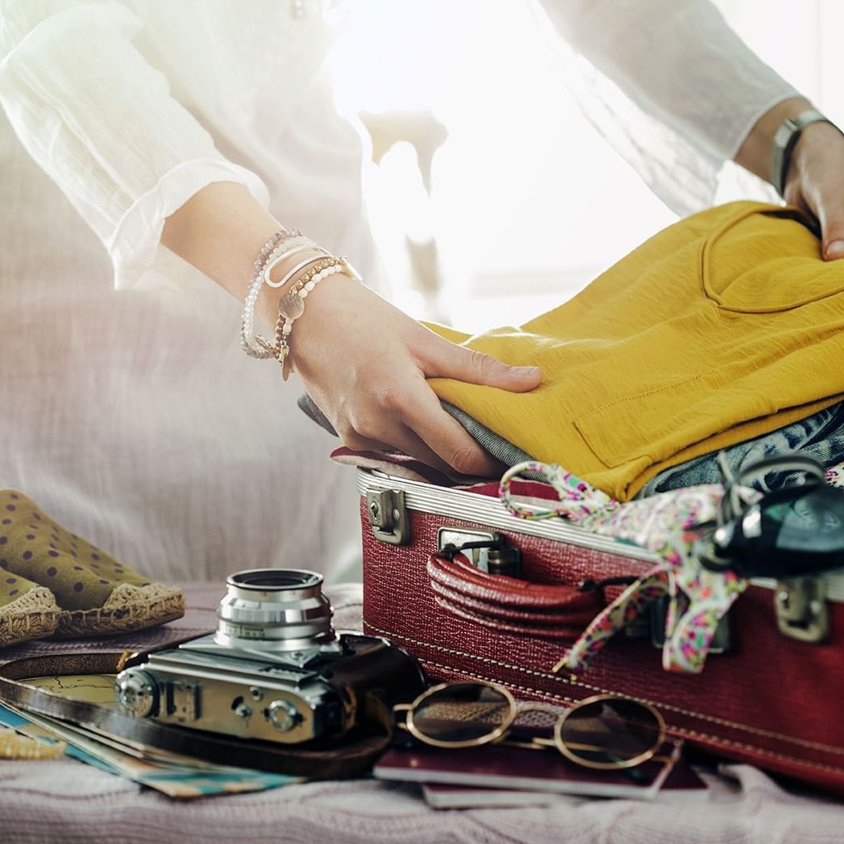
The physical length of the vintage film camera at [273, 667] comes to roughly 14.0 cm.
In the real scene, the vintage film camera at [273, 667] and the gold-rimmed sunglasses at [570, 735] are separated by 14.2 cm, point to point.
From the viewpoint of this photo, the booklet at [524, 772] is 73.4 cm away.
